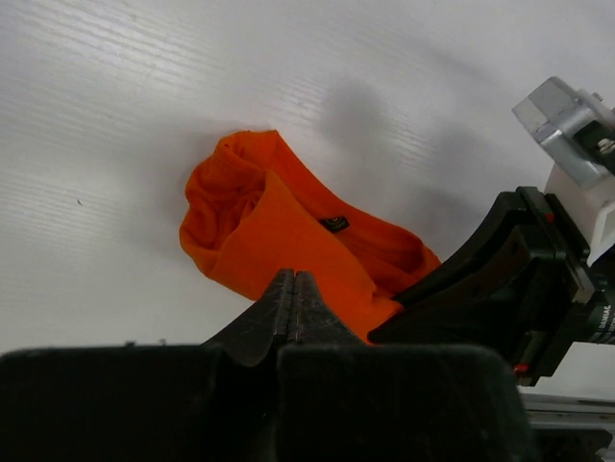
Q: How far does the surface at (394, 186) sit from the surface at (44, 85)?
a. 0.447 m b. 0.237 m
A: b
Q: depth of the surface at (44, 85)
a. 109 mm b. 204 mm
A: b
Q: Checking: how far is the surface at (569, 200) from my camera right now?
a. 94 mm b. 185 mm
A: b
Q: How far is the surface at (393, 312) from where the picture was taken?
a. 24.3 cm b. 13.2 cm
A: a
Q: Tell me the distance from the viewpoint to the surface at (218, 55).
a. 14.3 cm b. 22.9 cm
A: b
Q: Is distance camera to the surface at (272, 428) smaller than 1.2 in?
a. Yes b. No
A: b
